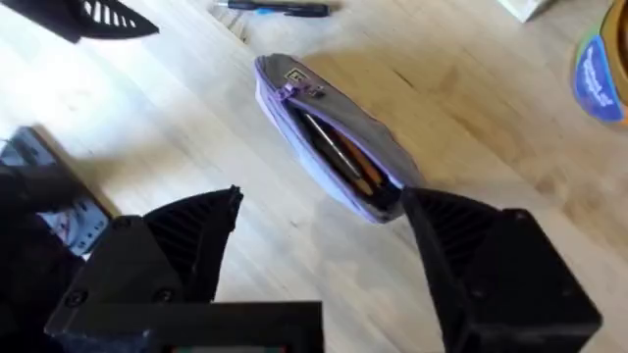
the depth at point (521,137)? ~389 mm.
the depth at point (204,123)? ~463 mm.
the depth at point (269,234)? ~438 mm.
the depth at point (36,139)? ~503 mm.
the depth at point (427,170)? ~406 mm.
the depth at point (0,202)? ~400 mm.
